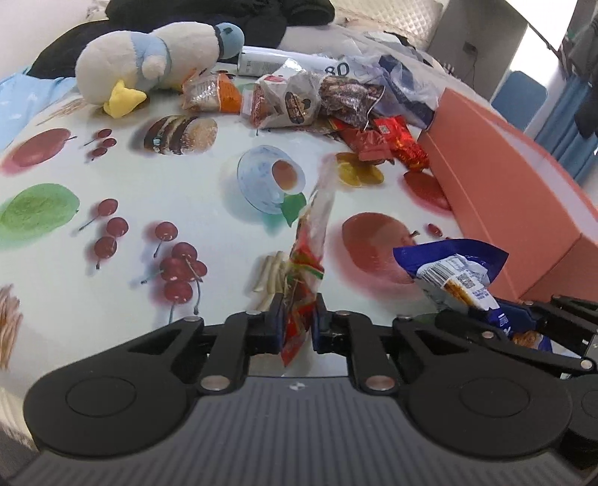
What's the depth to the blue chair? -> 120 centimetres.
Between the point at [185, 238] and the point at [351, 238], which is further from where the shot was taken? -> The point at [351, 238].
What depth does the camera see the cloth near [209, 239] at? -> 20 centimetres.
quick q: the point at [192, 216] under 9 centimetres from the cam? True or false? -> False.
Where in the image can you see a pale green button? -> Not in view.
